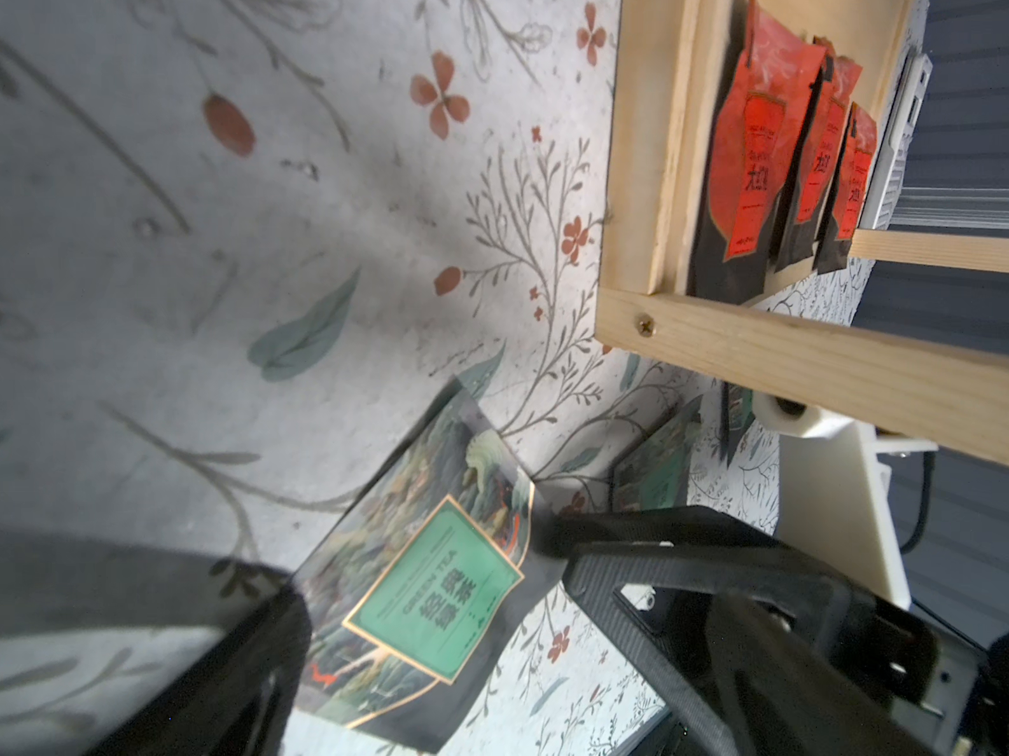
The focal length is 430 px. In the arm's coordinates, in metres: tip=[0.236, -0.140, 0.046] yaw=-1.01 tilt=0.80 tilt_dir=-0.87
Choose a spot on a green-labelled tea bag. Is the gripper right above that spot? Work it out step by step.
Green-labelled tea bag: at (441, 588)
Where the gripper would land: (414, 536)
Offset right in the picture ≈ 0.007 m
Offset up in the picture ≈ -0.022 m
Picture right, in the arm's axes = (cos(yaw), sin(yaw)) = (cos(-1.01), sin(-1.01)) = (0.532, -0.847)
Picture up, in the arm's axes = (-sin(yaw), cos(yaw)) = (0.847, 0.532)
Move = offset right × picture right + offset up × picture up = 0.007 × (0.532, -0.847) + (-0.022) × (0.847, 0.532) = (-0.015, -0.018) m
New position = tip + move = (0.236, -0.140) + (-0.015, -0.018) = (0.221, -0.158) m
Distance to move = √((-0.015)² + (-0.018)²) = 0.023 m
Lined up (within 0.02 m)? 0.023 ≥ 0.02, so no
